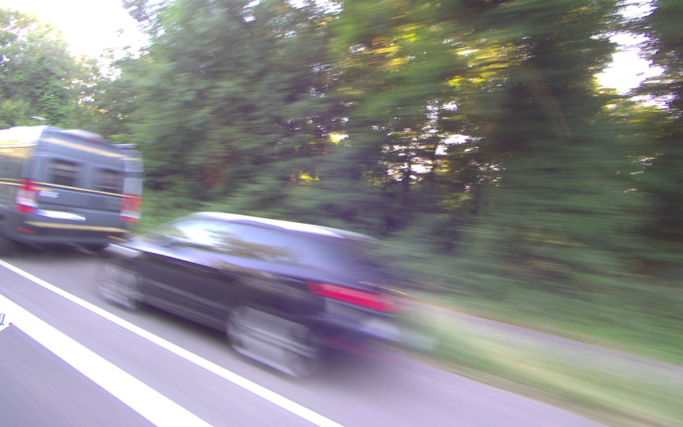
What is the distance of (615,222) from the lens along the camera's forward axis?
323 inches

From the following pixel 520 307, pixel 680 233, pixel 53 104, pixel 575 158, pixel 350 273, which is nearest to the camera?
pixel 350 273

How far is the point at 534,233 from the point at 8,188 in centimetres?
1134

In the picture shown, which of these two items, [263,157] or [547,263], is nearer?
[547,263]

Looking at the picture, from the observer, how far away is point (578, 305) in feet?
26.4

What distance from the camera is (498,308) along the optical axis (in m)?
8.18

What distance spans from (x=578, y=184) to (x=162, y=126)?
48.0ft

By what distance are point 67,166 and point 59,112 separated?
29576mm

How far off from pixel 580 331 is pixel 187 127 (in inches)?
582

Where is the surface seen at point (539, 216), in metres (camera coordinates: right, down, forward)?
(4.93, -0.16, 8.83)

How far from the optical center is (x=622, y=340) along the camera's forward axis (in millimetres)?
6678

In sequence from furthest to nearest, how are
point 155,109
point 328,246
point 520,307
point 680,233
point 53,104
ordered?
point 53,104, point 155,109, point 680,233, point 520,307, point 328,246

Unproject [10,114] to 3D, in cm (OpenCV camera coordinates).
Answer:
(-2465, -776, 2606)

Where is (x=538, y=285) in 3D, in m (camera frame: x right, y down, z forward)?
(5.09, 1.55, 9.12)

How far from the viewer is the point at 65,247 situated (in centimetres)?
710

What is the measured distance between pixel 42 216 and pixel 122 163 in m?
1.80

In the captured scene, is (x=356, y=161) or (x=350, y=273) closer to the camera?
(x=350, y=273)

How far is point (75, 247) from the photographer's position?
23.1 ft

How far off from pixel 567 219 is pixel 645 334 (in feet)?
8.94

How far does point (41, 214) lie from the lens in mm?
5895

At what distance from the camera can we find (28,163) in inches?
253

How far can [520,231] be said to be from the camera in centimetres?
931
